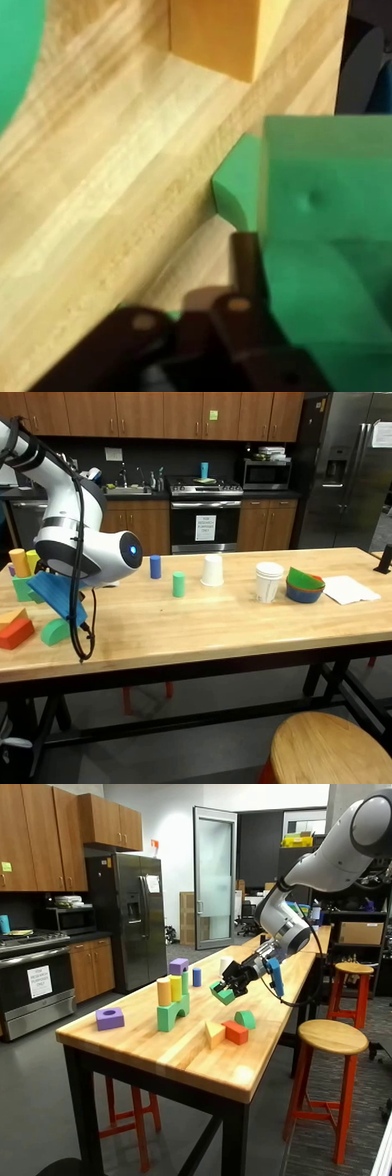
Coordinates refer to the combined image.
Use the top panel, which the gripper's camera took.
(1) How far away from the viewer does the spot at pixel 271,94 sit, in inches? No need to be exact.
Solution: I'd say 14 inches.
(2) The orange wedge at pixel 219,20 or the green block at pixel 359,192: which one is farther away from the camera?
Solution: It's the orange wedge.
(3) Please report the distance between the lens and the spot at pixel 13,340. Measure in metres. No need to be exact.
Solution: Approximately 0.23 metres.
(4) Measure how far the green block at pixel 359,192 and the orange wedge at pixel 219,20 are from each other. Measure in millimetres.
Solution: Around 102 millimetres.
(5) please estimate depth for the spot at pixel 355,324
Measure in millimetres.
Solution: Roughly 152 millimetres.
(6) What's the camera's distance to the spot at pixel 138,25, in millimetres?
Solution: Looks like 216 millimetres.
